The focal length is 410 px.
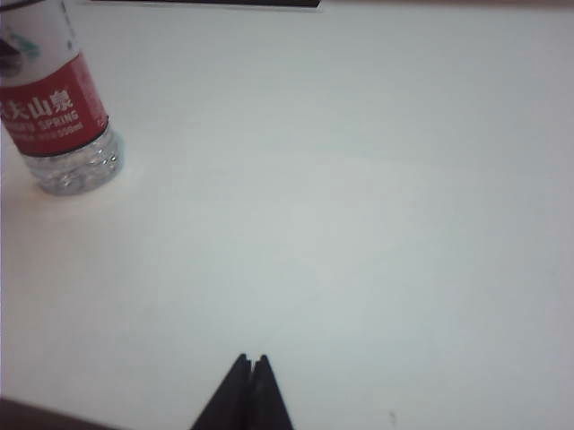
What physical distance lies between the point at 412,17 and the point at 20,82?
47.7 centimetres

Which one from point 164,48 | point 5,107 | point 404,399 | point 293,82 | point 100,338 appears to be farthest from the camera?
point 164,48

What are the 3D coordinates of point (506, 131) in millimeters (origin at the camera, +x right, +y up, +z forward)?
(178, 68, 340)

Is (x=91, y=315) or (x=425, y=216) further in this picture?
(x=425, y=216)

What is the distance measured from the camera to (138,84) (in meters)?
0.432

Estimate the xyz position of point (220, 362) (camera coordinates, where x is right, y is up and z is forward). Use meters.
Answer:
(-0.036, -0.074, 0.202)

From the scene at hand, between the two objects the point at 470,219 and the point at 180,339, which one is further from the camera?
the point at 470,219

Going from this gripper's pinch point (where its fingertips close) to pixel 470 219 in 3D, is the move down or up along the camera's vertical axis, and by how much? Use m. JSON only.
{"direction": "up", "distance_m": 0.033}

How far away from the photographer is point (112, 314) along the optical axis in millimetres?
225

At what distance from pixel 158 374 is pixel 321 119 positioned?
250 millimetres

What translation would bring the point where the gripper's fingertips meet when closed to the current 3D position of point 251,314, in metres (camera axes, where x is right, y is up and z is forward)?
(-0.013, -0.018, 0.126)

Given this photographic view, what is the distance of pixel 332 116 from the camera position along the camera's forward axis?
36.9 cm

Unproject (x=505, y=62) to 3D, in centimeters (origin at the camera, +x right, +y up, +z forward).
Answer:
(22.6, 16.1, 43.4)

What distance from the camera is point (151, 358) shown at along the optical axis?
0.673 feet

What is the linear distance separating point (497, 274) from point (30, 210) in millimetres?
311

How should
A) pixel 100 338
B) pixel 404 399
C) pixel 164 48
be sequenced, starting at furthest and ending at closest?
pixel 164 48 > pixel 100 338 > pixel 404 399

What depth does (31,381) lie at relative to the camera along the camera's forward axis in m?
0.199

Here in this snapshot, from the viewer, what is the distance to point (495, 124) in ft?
1.140

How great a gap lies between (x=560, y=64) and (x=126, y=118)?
441 millimetres

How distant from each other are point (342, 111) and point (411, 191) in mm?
122

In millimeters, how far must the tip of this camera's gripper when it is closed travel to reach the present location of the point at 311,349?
116

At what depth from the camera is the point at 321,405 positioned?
0.186 m

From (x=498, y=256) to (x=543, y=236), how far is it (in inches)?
1.44

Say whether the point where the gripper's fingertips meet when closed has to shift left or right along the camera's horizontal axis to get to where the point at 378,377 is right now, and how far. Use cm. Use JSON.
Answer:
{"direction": "right", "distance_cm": 5.0}

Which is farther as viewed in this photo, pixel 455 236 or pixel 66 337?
pixel 455 236

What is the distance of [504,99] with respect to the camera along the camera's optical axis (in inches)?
14.85

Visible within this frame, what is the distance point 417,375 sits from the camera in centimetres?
19.4
